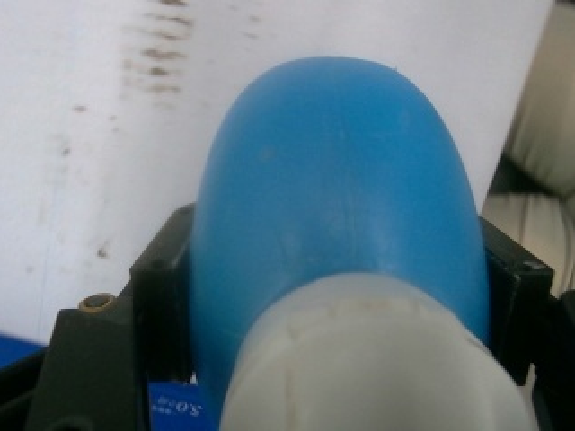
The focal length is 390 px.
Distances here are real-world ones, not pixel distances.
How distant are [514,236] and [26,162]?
45.0 centimetres

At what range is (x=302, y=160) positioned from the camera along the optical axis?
0.078 m

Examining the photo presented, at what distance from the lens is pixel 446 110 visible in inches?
10.25

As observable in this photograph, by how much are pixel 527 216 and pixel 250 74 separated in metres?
0.343

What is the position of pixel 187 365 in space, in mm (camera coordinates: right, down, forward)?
(-21, 31, 81)

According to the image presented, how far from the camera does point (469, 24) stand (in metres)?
0.250

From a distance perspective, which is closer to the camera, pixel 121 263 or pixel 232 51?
pixel 232 51

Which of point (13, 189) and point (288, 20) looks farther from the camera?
point (13, 189)

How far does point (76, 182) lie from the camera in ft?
0.896

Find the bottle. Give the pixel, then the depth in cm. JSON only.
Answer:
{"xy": [335, 189], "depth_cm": 7.5}

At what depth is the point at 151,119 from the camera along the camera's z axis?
0.867 ft

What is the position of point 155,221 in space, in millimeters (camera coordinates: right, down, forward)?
(-94, 5, 277)

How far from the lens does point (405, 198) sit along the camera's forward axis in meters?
0.076

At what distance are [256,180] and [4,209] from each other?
0.281 m

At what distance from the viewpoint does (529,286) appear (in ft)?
0.248

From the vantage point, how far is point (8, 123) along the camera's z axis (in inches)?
10.48

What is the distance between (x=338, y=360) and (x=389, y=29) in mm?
251

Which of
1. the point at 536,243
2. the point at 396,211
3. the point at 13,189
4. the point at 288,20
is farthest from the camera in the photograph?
the point at 536,243

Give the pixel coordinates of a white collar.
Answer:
(371, 358)
